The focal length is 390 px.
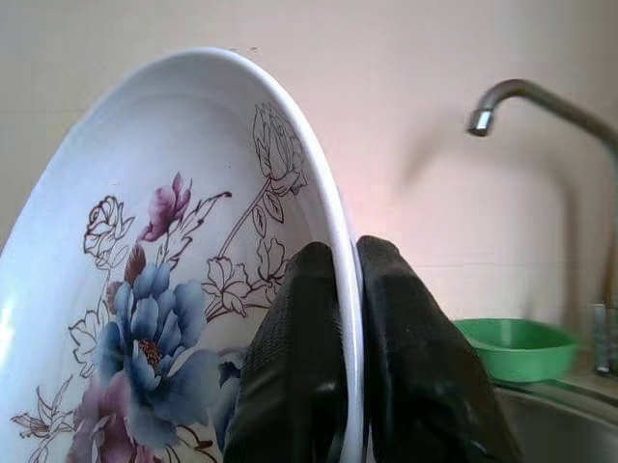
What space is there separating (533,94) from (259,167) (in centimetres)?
39.6

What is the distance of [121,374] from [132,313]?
2.4 cm

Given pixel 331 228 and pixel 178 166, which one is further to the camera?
pixel 178 166

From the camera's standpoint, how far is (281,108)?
98 millimetres

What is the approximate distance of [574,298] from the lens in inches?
20.57

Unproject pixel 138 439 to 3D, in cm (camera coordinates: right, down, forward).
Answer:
(-5.8, 7.3, 13.1)

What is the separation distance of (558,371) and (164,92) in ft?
1.561

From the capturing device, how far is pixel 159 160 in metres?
0.171

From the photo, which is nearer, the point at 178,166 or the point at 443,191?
the point at 178,166

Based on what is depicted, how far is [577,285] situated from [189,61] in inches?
22.78

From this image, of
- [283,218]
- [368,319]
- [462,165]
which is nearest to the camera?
[368,319]

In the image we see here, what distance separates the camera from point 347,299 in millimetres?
69

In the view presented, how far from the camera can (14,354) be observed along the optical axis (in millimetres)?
179

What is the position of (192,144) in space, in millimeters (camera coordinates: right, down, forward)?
(-47, -33, 158)

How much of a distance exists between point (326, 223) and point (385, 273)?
0.016 metres

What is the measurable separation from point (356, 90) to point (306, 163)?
19.66 inches

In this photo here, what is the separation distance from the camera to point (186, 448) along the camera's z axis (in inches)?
4.64

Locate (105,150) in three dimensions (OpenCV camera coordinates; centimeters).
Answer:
(-9.4, -3.4, 18.0)

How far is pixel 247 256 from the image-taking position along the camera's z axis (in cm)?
12.8

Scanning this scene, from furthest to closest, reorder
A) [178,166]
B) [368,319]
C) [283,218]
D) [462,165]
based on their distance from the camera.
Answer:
[462,165] → [178,166] → [283,218] → [368,319]

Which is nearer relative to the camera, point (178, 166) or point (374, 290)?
point (374, 290)

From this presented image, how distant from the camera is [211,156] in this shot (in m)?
0.151

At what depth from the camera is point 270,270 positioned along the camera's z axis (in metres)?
0.120
